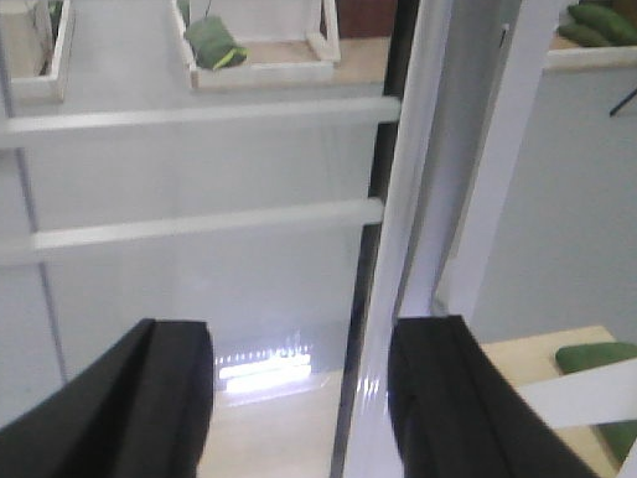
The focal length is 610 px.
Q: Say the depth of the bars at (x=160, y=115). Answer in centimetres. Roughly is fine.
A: 32 centimetres
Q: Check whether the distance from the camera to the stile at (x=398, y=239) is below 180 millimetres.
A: Nope
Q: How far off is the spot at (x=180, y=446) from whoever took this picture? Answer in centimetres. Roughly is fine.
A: 9 centimetres
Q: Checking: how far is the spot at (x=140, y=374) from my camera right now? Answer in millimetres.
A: 98 millimetres
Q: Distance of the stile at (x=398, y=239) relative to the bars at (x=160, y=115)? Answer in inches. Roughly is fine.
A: 7 inches
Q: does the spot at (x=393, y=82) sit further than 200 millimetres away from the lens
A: Yep
